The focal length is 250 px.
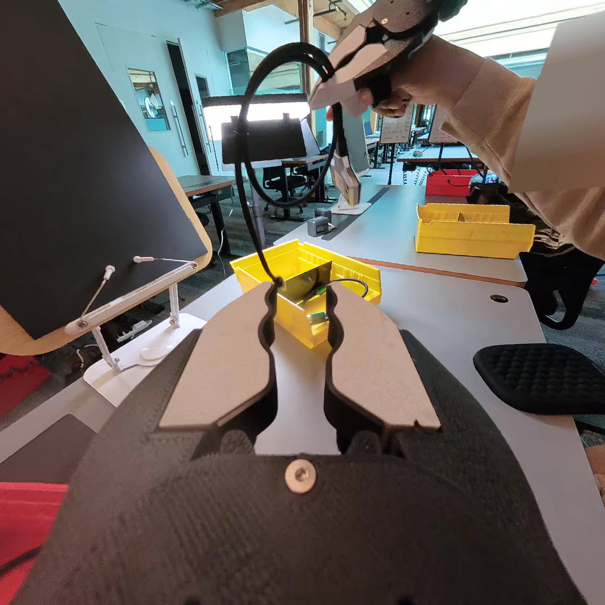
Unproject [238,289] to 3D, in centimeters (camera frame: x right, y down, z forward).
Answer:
(-17.9, -3.6, 70.7)

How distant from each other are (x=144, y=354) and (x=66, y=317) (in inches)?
7.20

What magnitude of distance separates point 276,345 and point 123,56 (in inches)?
216.39

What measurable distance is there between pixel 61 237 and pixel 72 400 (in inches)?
11.00

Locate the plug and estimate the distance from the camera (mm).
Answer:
(345, 178), 415 mm

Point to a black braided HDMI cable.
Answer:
(244, 121)

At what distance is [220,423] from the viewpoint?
2.48 inches

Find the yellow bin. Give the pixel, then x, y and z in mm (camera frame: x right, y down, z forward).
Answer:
(353,273), at (119, -67, 592)

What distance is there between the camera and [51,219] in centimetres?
33.5

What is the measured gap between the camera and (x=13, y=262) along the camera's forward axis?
30.5cm

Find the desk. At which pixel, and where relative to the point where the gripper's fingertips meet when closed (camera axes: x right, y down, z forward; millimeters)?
[458, 311], offset (348, 28, 421)

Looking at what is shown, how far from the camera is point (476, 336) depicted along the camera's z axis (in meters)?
0.499

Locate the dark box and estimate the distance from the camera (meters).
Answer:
(308, 278), 0.602 meters

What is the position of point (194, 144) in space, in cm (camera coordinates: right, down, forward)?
(-211.3, -308.8, 497.0)

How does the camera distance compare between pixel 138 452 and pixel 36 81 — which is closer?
pixel 138 452

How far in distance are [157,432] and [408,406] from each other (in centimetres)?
6.3

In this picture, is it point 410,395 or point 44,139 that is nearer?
point 410,395

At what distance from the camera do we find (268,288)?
0.117m

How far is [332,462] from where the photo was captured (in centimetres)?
5.2

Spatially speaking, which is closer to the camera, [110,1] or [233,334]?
[233,334]

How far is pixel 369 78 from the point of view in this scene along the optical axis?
273 millimetres

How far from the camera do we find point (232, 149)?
500 mm
